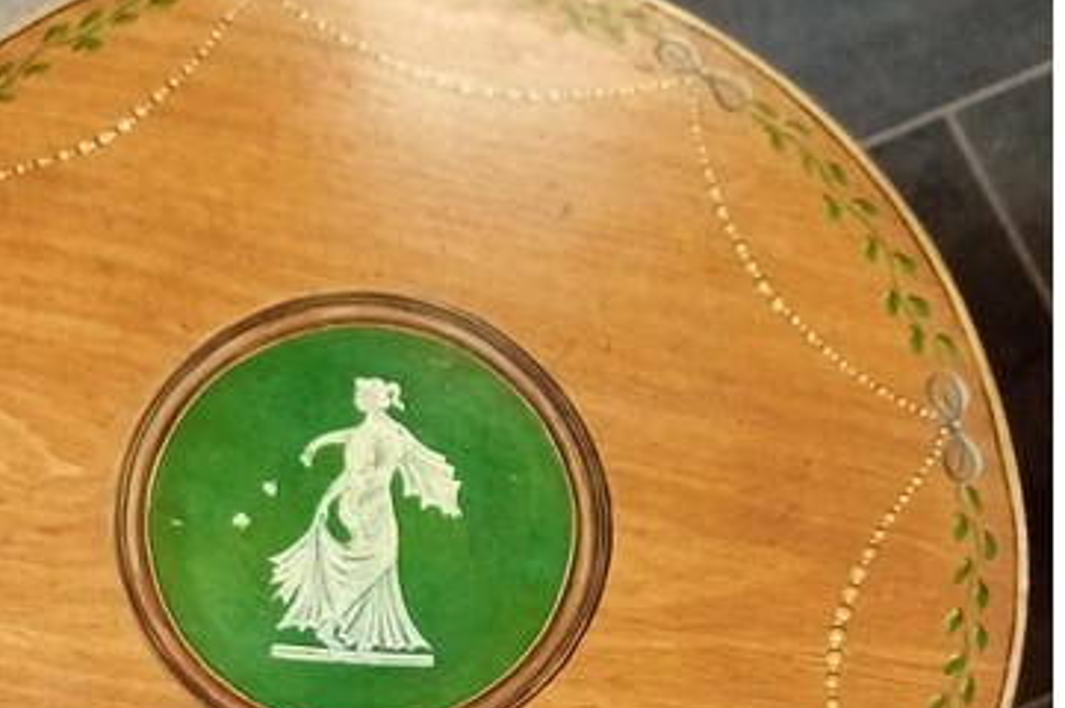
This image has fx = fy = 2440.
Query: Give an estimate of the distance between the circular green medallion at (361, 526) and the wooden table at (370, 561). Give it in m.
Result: 0.014 metres
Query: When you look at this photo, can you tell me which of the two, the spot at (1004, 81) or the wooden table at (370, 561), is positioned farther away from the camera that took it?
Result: The spot at (1004, 81)
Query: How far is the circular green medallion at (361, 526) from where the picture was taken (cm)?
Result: 93.7 centimetres
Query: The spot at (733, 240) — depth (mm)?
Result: 946 millimetres
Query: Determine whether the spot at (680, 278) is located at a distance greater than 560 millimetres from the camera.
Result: Yep
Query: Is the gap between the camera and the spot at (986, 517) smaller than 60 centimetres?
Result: Nope
